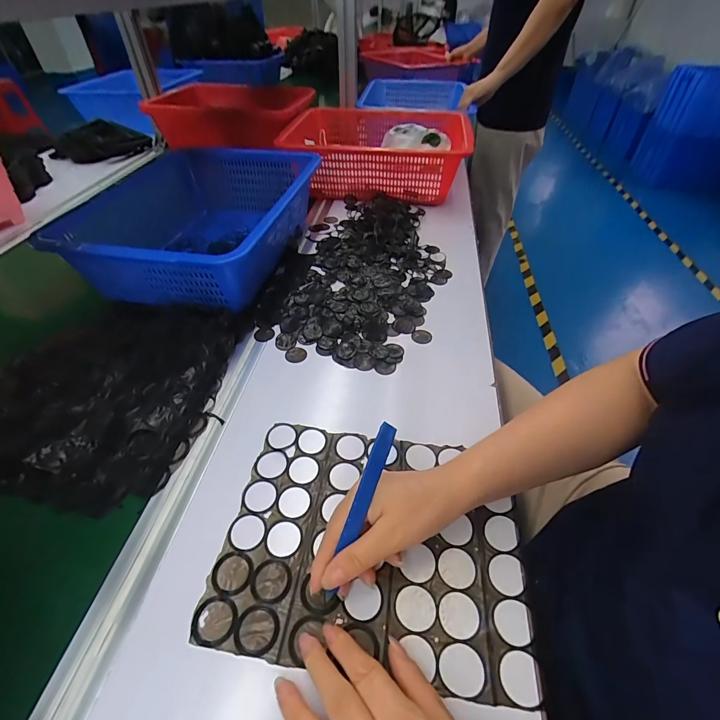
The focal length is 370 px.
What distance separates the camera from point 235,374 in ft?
1.502

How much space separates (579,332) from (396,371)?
145.3 cm

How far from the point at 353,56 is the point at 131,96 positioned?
0.611 metres

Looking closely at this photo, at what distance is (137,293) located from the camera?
523 millimetres

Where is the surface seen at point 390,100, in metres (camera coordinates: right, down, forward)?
(0.092, -0.785, 1.116)

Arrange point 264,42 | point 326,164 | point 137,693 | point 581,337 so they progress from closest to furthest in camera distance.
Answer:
point 137,693 → point 326,164 → point 264,42 → point 581,337

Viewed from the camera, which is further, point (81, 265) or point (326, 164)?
point (326, 164)

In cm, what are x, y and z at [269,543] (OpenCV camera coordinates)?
(-7.9, 16.0, 32.2)

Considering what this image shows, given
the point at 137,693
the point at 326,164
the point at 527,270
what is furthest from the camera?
the point at 527,270

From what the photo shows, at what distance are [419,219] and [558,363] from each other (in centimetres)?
104.7

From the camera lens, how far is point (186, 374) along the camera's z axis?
0.451 metres

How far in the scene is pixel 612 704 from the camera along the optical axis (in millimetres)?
214

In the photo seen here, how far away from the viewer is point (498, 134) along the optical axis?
4.005ft

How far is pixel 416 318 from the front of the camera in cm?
53.3

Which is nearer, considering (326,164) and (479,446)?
(479,446)

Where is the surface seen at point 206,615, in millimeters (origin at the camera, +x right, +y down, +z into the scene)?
(-118, 197, 284)

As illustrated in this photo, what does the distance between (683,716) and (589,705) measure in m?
0.087

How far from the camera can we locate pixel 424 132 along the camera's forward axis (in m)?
0.813

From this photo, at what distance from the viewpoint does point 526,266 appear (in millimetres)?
1970

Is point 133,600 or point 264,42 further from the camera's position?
point 264,42

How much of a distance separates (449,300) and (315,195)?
422 millimetres

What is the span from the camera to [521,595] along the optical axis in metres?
0.295

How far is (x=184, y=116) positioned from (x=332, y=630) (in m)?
1.058
